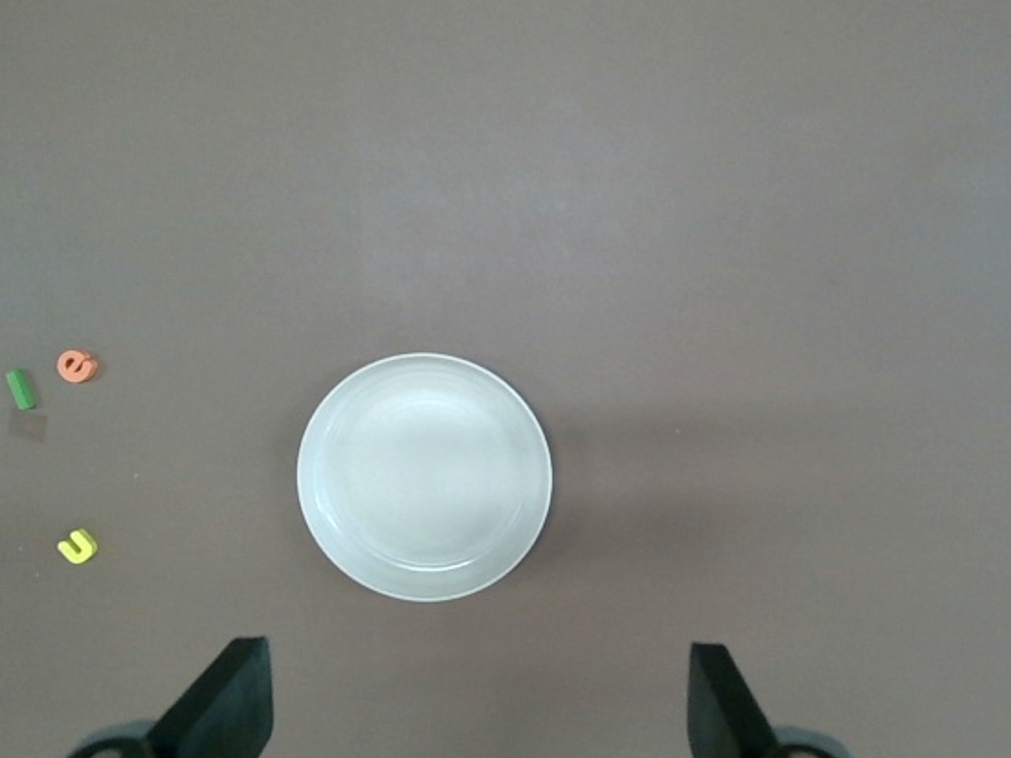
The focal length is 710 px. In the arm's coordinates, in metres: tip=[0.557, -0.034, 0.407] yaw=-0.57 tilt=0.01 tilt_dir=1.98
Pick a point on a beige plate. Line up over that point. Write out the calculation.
Beige plate: pixel (424, 478)
Where the gripper would land: (519, 420)
Offset right in the image ≈ -0.077 m
Offset up in the image ≈ -0.048 m
Image right, in the arm's axes = (cos(yaw), sin(yaw)) = (cos(-0.57), sin(-0.57)) = (0.842, -0.540)
Image up, in the arm's axes = (-sin(yaw), cos(yaw)) = (0.540, 0.842)
Move = offset right × image right + offset up × image up = -0.077 × (0.842, -0.540) + (-0.048) × (0.540, 0.842) = (-0.091, 0.001) m
Goal = tip + move = (0.557, -0.034) + (-0.091, 0.001) = (0.466, -0.033) m
Length of the move = √((-0.091)² + 0.001²) = 0.091 m
Already lined up (within 0.02 m)? 0.091 ≥ 0.02, so no
